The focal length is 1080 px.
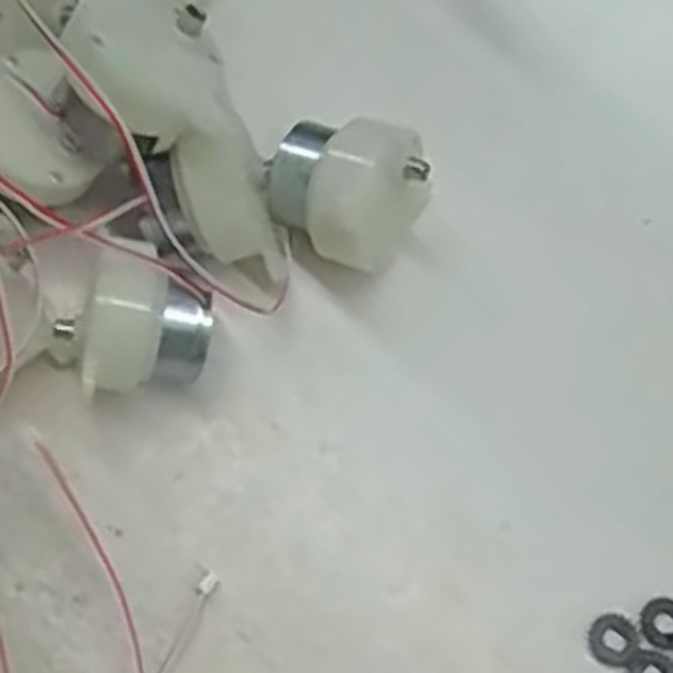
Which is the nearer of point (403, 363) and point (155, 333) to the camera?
point (155, 333)

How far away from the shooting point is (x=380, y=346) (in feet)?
0.816

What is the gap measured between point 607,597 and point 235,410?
8.9 centimetres

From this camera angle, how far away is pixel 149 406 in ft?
0.780

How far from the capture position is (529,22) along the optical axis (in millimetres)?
282

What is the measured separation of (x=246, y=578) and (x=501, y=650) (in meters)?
0.055

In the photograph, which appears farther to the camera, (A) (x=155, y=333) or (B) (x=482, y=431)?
(B) (x=482, y=431)

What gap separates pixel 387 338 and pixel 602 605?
0.075 metres

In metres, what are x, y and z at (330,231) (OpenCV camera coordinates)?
(-0.001, -0.022, 0.229)

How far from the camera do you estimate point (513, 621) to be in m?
0.227

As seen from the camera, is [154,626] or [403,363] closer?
[154,626]

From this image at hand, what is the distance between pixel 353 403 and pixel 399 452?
0.60 inches

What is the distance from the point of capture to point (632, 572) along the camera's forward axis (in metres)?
0.231

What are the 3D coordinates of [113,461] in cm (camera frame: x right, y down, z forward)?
(-4.9, 2.7, 23.4)

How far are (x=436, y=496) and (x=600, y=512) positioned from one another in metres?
0.036

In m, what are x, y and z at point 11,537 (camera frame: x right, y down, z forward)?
(-0.070, 0.043, 0.227)

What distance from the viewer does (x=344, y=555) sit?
9.07 inches

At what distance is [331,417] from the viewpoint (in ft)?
0.793

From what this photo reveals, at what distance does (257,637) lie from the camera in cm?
22.3

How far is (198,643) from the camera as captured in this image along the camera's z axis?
0.221 m

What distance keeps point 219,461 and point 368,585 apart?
0.042 metres
